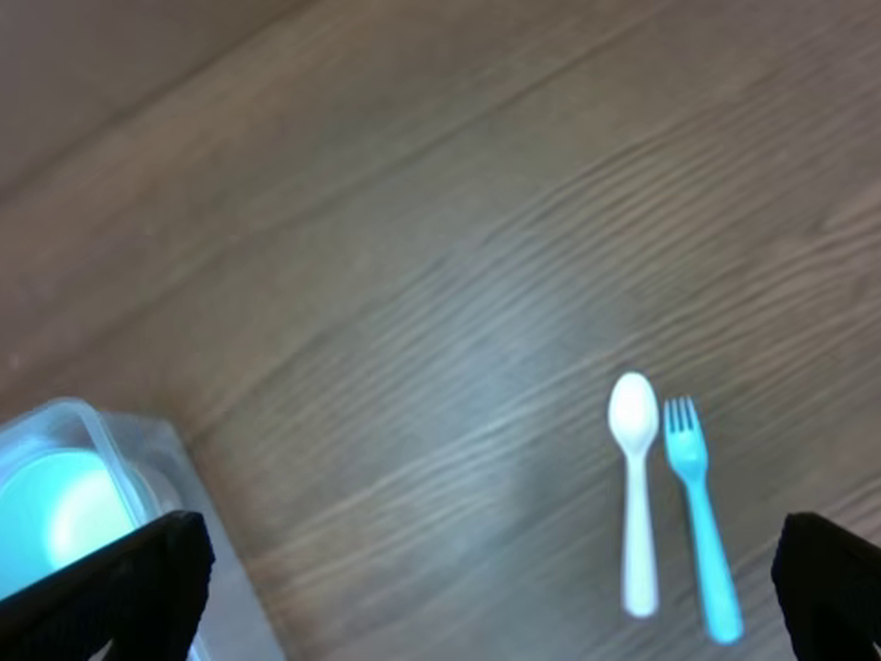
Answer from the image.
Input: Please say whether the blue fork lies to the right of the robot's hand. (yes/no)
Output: Yes.
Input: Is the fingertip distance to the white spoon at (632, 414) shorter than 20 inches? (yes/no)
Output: Yes.
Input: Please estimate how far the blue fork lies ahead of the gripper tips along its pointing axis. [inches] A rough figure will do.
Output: Roughly 11 inches ahead of the tips.
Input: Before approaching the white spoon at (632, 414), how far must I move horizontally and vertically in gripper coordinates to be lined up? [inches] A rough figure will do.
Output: Shift 4 inches to the right and 6 inches down.
